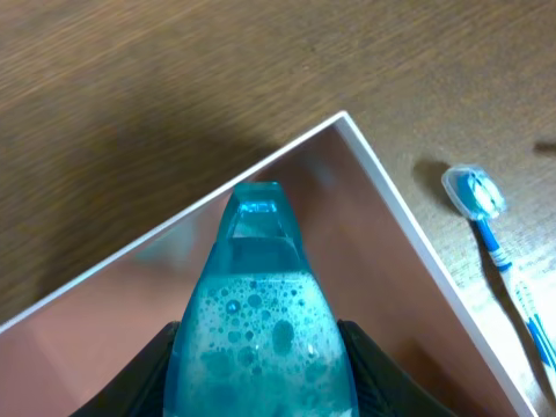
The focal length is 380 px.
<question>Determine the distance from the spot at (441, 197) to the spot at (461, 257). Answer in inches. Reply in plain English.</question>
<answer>The estimated distance from the spot at (461, 257) to the spot at (441, 197) is 1.6 inches.</answer>
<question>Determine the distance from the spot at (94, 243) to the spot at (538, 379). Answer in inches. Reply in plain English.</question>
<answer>The estimated distance from the spot at (538, 379) to the spot at (94, 243) is 11.9 inches.</answer>
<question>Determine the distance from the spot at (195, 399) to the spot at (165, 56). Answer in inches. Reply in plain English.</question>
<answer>The estimated distance from the spot at (165, 56) to the spot at (195, 399) is 8.3 inches.</answer>
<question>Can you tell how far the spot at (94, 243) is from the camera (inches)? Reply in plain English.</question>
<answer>The distance from the camera to the spot at (94, 243) is 8.6 inches.</answer>
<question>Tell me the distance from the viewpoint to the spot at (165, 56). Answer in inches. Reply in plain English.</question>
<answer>From where the picture was taken, the spot at (165, 56) is about 8.9 inches away.</answer>
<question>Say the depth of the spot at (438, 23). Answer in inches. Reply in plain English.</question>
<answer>The spot at (438, 23) is at a depth of 9.9 inches.</answer>
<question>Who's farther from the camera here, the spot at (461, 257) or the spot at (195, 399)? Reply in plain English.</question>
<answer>As for the spot at (461, 257) and the spot at (195, 399), the farther away is the spot at (461, 257).</answer>
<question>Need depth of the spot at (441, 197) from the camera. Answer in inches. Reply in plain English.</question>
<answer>The camera depth at the spot at (441, 197) is 9.8 inches.</answer>
